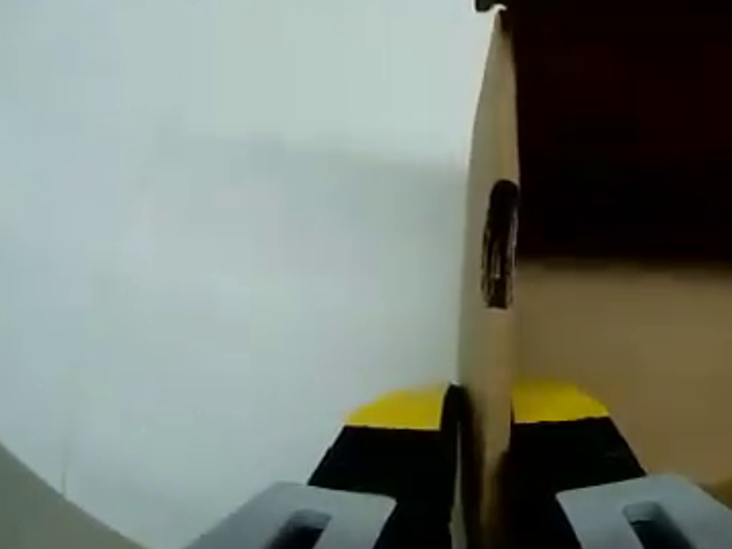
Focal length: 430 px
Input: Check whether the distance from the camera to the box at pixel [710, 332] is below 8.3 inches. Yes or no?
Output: Yes
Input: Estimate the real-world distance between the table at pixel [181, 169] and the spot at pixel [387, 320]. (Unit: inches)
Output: 5.2 inches
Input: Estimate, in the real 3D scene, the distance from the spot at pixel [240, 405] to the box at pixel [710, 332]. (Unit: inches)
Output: 7.8 inches
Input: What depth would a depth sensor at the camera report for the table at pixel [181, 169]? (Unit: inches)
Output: 8.2 inches
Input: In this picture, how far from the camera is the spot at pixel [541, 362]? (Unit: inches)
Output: 5.9 inches
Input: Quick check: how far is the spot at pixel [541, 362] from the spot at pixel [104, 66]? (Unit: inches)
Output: 13.2 inches
